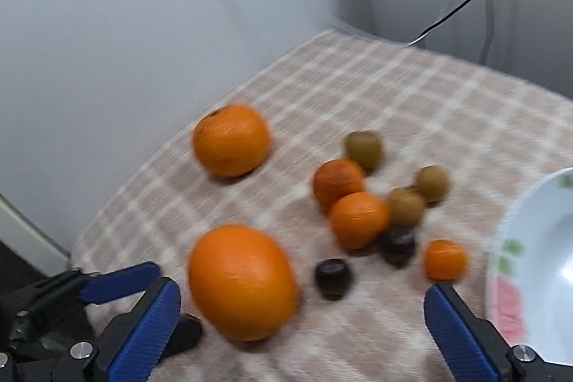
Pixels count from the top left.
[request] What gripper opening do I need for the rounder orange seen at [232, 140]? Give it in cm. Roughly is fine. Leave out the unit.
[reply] 7
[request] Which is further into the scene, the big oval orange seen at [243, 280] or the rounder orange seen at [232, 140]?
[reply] rounder orange
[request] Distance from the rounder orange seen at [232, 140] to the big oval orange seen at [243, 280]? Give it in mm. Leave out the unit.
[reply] 142
